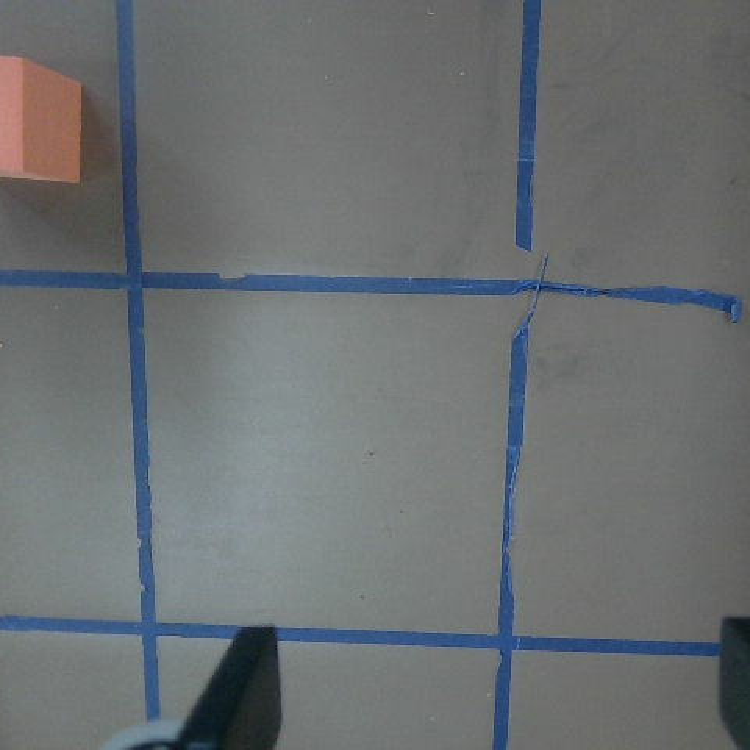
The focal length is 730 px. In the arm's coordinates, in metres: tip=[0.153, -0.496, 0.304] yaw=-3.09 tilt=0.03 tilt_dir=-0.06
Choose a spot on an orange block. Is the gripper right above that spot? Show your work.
Orange block: at (8, 113)
Going straight down, the gripper lands at: (476, 420)
Error right in the picture ≈ -0.244 m
Error up in the picture ≈ 0.182 m
Picture right, in the arm's axes = (cos(yaw), sin(yaw)) = (cos(-3.09), sin(-3.09)) = (-0.999, -0.052)
Picture up, in the arm's axes = (-sin(yaw), cos(yaw)) = (0.052, -0.999)
Move = error right × picture right + error up × picture up = -0.244 × (-0.999, -0.052) + 0.182 × (0.052, -0.999) = (0.253, -0.169) m
Target = tip + move = (0.153, -0.496) + (0.253, -0.169) = (0.406, -0.665) m
Distance to move = √(0.253² + (-0.169)²) = 0.304 m
Lined up (within 0.02 m)? 0.304 ≥ 0.02, so no
